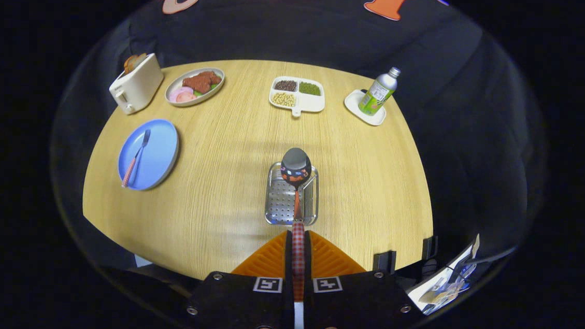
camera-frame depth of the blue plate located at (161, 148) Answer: 32.1 centimetres
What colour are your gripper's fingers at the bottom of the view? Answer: Orange
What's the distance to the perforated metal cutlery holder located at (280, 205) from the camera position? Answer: 30.9 centimetres
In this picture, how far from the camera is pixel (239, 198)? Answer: 31.7 centimetres
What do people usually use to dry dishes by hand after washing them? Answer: A tea towel
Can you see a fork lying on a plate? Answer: Yes, there is a fork on the round plate on the left.
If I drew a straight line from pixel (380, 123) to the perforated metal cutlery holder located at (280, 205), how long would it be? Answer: 39.1 centimetres
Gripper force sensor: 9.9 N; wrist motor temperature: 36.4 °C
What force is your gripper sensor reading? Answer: 9.9 N
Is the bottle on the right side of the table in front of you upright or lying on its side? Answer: The bottle is standing upright.
